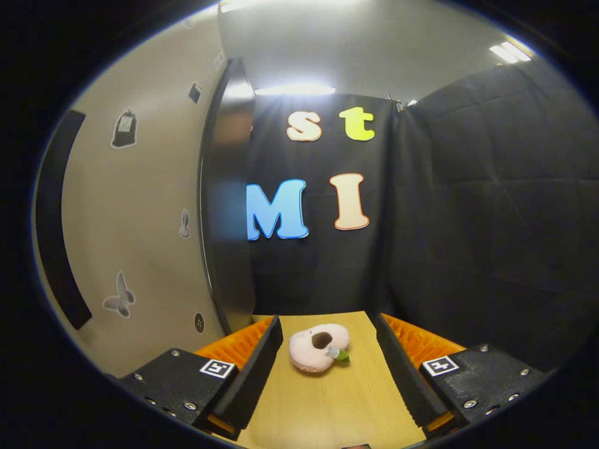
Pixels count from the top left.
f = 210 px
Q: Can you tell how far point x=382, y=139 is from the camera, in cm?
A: 90.8 cm
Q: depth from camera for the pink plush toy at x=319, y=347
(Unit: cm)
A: 43.2 cm
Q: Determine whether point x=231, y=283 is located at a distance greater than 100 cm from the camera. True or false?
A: false
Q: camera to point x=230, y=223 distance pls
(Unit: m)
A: 0.482 m
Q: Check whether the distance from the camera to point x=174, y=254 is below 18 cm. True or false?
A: false
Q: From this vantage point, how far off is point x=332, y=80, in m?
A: 1.844 m
